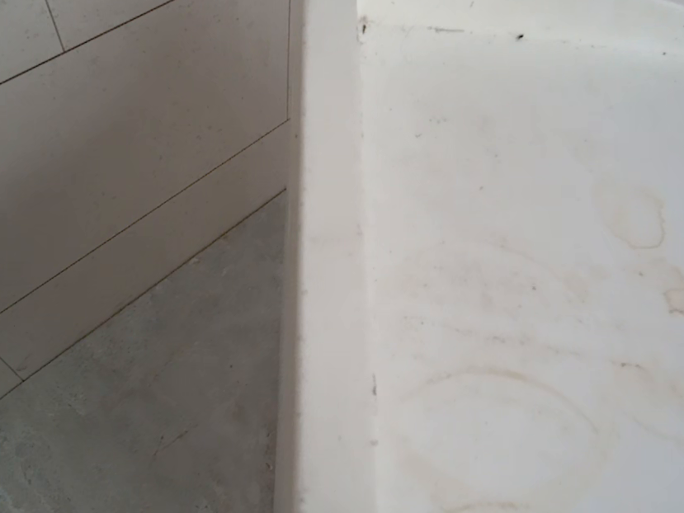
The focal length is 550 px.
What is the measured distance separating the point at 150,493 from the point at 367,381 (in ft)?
0.956

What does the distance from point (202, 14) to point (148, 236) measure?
138 millimetres

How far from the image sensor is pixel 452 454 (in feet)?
0.387

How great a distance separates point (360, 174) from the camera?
120 millimetres

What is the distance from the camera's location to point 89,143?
28.7 centimetres

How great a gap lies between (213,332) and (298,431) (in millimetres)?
311

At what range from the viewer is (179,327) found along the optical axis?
391 millimetres

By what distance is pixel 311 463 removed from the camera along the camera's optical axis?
0.088 m

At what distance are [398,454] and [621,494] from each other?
0.170 feet

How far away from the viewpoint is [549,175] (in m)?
0.163

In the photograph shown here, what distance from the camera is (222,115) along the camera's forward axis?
34.9cm

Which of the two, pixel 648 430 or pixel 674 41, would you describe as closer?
pixel 648 430

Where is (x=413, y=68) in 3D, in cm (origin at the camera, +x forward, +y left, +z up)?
(17.1, -2.2, 5.3)

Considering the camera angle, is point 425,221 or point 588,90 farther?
point 588,90

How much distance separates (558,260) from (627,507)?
0.194ft

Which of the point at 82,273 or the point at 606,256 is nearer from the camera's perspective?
the point at 606,256

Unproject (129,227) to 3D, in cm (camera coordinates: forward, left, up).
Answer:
(34.6, 13.1, 1.6)

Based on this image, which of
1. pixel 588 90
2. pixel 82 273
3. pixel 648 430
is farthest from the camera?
pixel 82 273

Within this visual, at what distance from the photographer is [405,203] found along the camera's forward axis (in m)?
0.146

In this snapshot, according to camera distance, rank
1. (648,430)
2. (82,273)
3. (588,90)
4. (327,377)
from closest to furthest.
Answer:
(327,377) < (648,430) < (588,90) < (82,273)

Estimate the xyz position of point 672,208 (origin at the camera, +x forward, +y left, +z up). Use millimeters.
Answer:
(168, -101, 13)

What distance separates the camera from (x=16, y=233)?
28.7 centimetres
